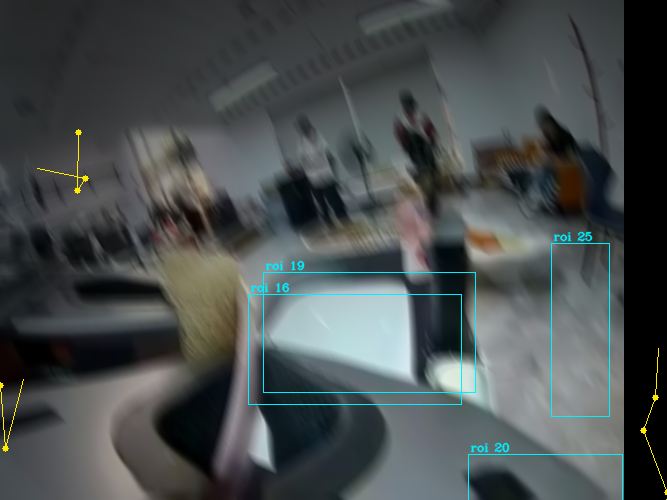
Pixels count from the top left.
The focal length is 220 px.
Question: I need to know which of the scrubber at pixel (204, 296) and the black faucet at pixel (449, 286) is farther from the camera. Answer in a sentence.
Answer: When the scrubber at pixel (204, 296) and the black faucet at pixel (449, 286) are compared by camera distance, the farther is the black faucet.

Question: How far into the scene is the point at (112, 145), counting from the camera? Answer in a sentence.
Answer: The estimated depth of the point at (112, 145) from the camera is 416 centimeters.

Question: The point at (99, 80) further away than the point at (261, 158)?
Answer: No

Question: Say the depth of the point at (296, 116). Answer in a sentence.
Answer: In camera coordinates, the point at (296, 116) has a depth of 432 centimeters.

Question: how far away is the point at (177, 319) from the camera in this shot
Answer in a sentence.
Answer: The image puts the point at (177, 319) at a depth of 8 centimeters.

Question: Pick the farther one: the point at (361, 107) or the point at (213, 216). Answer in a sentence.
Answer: Seen from the camera, of the point at (361, 107) and the point at (213, 216) the further one is the point at (213, 216).

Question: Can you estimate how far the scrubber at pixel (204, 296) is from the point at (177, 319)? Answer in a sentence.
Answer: The 3D distance between the point at (177, 319) and the scrubber at pixel (204, 296) comes to 2 centimeters.

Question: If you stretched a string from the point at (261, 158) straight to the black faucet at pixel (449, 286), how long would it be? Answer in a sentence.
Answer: The actual distance between the point at (261, 158) and the black faucet at pixel (449, 286) is close to 513 centimeters.

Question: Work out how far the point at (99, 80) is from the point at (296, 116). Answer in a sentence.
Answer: The point at (99, 80) and the point at (296, 116) sit about 375 centimeters from each other.

